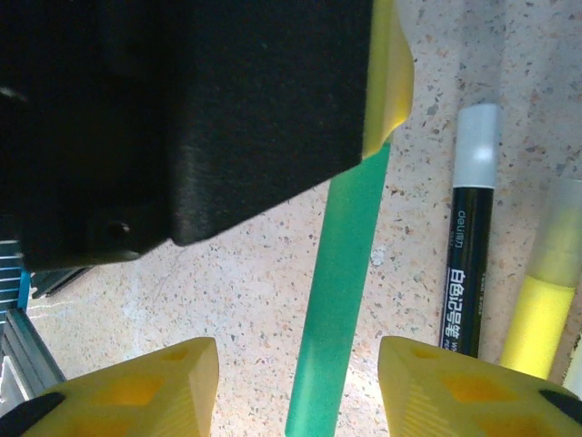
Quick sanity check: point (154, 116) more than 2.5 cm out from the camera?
Yep.

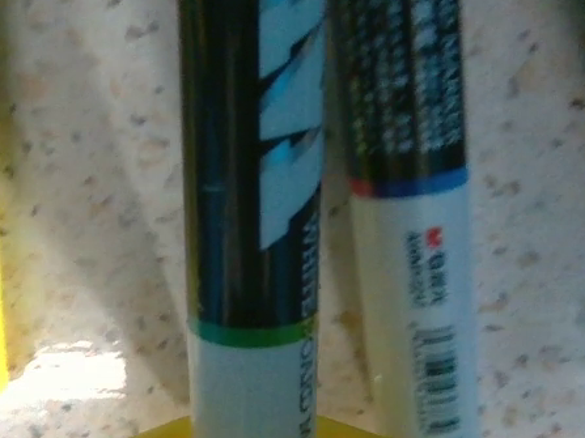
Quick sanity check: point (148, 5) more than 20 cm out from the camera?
Nope.

